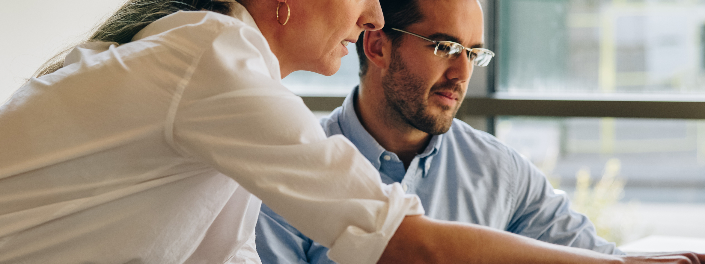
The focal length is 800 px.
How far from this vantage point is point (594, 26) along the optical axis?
9.22ft

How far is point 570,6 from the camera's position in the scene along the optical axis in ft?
9.25

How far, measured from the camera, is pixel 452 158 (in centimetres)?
176

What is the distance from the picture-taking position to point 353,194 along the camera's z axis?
82 cm

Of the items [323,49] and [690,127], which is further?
[690,127]

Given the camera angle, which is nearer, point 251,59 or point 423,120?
point 251,59

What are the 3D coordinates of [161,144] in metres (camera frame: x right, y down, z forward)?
(-0.22, 0.01, 0.91)

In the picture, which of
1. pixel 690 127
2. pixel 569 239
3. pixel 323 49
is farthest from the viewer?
pixel 690 127

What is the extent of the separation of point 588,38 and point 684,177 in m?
0.58

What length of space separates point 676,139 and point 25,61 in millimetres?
2079

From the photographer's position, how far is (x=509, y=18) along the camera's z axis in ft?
9.45

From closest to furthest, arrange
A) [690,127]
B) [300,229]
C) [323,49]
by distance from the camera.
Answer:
[300,229]
[323,49]
[690,127]

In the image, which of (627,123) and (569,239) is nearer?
(569,239)

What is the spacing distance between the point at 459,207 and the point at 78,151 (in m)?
0.98

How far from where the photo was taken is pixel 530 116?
2.78 metres

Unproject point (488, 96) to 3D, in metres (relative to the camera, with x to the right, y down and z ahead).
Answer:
(0.47, -0.12, 2.83)

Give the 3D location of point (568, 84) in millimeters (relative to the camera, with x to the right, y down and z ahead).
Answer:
(755, -166, 2834)

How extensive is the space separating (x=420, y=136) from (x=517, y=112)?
112 cm

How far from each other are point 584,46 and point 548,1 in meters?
0.20

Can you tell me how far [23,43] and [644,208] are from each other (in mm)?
2117

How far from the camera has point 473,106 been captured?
2.82m

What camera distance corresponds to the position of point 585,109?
270 centimetres

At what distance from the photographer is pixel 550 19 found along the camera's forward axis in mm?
2841
